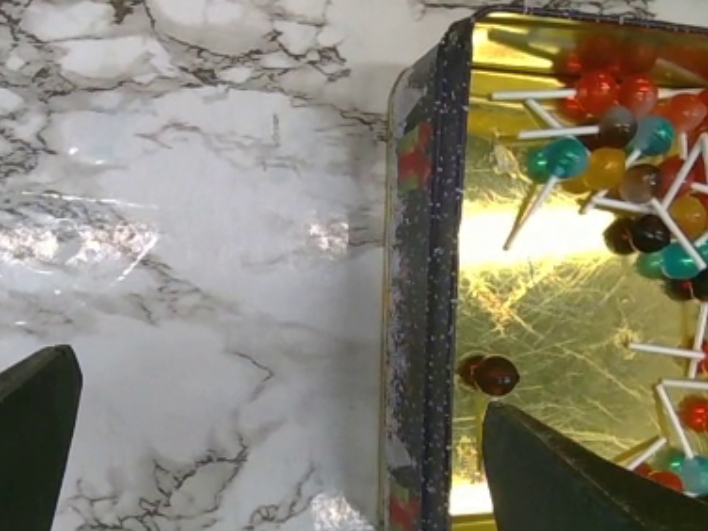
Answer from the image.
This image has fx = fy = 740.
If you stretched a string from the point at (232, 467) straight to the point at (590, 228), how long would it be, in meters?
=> 0.151 meters
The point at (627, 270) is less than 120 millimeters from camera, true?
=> no
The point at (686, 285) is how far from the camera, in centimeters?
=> 27.9 centimeters
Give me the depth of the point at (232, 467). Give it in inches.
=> 9.4 inches
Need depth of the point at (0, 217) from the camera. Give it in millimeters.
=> 221 millimeters
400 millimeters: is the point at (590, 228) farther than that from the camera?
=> no
